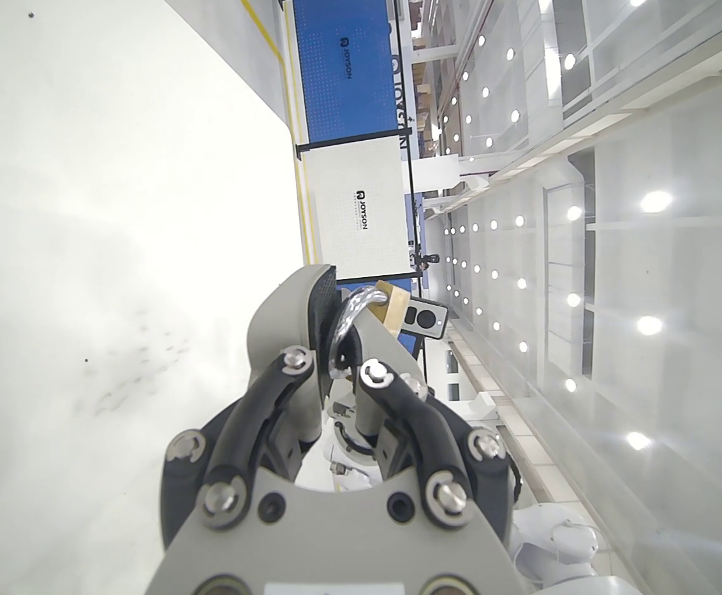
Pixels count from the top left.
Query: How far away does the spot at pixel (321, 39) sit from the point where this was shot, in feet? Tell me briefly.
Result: 8.8 feet from the camera.
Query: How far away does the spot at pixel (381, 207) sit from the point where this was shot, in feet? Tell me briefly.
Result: 9.9 feet from the camera.
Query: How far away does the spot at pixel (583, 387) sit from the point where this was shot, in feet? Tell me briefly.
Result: 16.9 feet from the camera.
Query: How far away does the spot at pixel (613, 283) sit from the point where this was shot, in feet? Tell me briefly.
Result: 14.8 feet from the camera.
